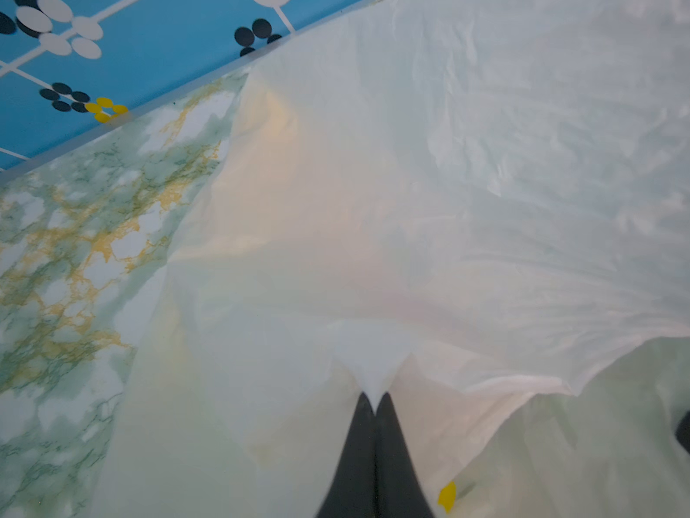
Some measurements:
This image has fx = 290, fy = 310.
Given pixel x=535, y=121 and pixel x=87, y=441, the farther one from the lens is pixel x=87, y=441.
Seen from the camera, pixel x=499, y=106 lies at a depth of 8 in.
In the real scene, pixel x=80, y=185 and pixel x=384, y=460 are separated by 16 in, point to point.
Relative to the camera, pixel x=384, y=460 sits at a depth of 3 in.
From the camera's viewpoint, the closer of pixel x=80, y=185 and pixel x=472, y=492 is pixel x=472, y=492.
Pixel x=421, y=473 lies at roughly 5 in from the camera.
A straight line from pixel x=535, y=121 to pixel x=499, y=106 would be 1 in long.
